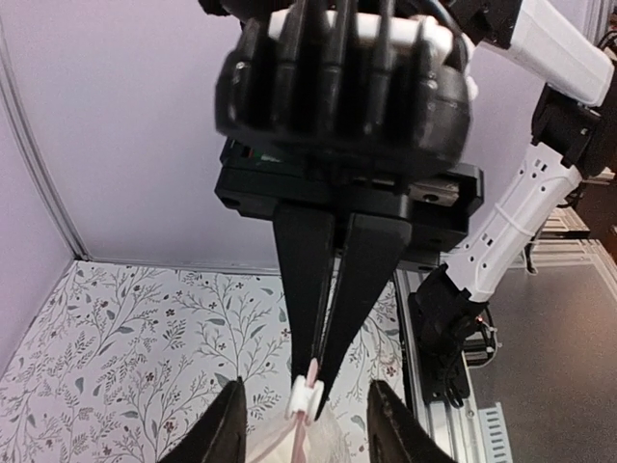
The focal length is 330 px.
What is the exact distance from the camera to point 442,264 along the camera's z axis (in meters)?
0.38

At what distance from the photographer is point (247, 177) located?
112 millimetres

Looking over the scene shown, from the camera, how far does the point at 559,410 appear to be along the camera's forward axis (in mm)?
338

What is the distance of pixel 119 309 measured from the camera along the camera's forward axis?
1.752 ft

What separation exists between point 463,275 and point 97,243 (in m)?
0.74

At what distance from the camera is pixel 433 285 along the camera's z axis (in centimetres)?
38.7

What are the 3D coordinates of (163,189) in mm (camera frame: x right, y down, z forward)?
(-264, -71, 569)

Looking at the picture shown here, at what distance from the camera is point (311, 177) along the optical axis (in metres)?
0.10

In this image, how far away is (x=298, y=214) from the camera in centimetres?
10.7

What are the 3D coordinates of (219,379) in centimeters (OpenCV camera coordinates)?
(-12.6, 22.2, 43.5)

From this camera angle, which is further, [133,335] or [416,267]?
[133,335]

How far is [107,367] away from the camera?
1.437 ft

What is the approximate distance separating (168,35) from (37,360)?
603 mm

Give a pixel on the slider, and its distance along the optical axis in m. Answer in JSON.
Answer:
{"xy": [308, 394], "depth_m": 0.097}

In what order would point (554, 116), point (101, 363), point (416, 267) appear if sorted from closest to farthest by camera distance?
point (416, 267) → point (554, 116) → point (101, 363)

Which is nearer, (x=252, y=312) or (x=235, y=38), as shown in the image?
(x=235, y=38)

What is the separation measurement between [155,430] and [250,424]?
13.7cm

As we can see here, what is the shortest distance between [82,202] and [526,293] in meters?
0.92
